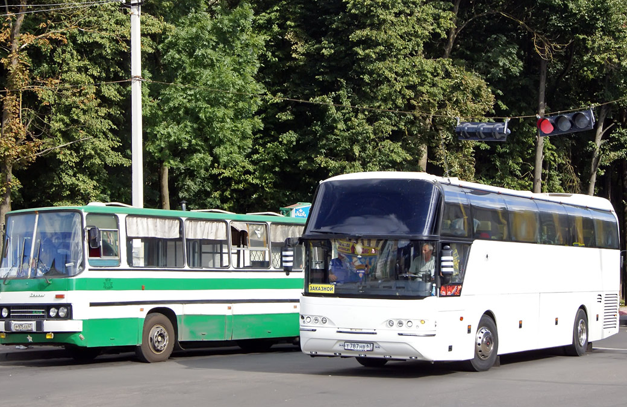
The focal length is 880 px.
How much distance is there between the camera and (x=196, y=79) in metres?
32.4

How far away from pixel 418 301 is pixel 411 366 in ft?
9.41

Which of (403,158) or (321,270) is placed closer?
(321,270)

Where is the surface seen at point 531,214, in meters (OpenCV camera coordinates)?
(4.22, 0.20, 17.11)

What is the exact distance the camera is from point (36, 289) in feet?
51.8

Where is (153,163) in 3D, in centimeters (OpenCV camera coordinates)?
(-629, -157, 3473)

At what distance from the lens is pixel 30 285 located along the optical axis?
15.9 metres

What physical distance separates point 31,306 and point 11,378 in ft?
5.82

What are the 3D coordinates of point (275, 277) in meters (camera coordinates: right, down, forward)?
(-0.84, 1.65, 19.57)

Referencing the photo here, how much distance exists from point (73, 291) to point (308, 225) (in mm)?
4430

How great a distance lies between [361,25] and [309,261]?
21.8 meters

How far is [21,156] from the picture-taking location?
96.0 feet

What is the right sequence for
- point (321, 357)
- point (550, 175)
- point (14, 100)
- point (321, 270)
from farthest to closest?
point (550, 175), point (14, 100), point (321, 357), point (321, 270)

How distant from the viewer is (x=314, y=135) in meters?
36.4

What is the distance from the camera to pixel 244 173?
37199mm

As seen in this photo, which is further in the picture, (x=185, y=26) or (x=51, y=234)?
(x=185, y=26)

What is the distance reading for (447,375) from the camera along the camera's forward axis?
14394 mm

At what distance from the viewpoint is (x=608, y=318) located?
66.5 ft

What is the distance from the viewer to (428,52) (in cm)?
3948

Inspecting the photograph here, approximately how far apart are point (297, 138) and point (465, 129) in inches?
613

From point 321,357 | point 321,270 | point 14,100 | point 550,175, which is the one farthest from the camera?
point 550,175

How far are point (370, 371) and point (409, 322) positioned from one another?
2.15 m

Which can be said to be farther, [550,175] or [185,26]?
[550,175]
